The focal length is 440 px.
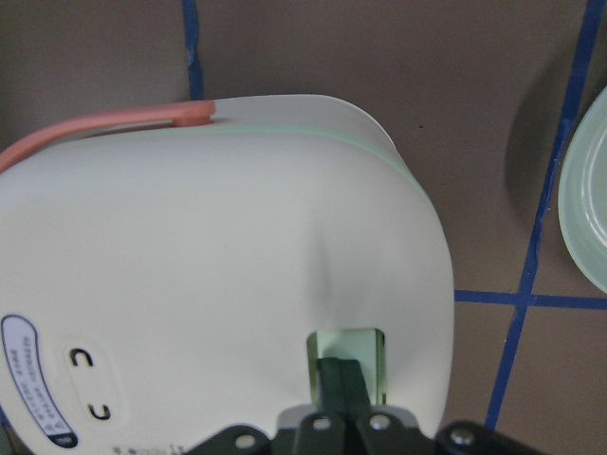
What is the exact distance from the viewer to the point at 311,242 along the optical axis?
0.443 feet

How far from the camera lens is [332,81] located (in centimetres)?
28.6

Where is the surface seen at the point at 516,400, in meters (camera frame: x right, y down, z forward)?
(0.179, 0.152, 0.378)

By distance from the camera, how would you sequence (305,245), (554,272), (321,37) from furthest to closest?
(554,272)
(321,37)
(305,245)

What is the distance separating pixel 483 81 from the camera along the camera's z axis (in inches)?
10.93

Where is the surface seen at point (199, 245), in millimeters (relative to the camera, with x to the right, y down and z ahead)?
(-34, 7, 137)

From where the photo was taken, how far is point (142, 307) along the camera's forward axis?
0.146 metres

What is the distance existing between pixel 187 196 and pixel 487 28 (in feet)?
0.734

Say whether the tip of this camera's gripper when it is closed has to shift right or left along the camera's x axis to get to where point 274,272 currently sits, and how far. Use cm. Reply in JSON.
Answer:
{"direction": "left", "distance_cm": 2.2}

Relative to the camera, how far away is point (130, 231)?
13.8 cm

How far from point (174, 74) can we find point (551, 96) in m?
0.246

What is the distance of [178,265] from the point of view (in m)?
0.139

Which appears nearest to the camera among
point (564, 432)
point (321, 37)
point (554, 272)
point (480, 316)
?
point (321, 37)

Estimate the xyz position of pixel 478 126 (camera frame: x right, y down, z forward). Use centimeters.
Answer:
(11.2, -6.5, 28.9)

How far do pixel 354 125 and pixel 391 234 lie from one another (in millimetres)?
110

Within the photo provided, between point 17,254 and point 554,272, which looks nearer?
point 17,254

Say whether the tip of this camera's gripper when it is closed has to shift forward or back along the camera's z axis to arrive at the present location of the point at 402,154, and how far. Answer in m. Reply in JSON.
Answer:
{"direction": "forward", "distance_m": 0.142}

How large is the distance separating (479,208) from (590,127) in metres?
0.083

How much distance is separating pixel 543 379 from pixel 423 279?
29.5 cm

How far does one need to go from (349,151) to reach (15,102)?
0.955 feet

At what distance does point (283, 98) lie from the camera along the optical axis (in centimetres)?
27.9

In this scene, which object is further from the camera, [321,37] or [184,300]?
[321,37]

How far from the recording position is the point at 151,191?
137 millimetres

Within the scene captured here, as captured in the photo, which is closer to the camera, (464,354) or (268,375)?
(268,375)

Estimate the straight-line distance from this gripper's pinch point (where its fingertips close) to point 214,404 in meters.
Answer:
0.046

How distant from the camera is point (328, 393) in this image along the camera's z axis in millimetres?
132

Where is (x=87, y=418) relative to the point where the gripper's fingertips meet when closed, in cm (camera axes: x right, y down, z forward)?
(-9.7, 1.5, 0.9)
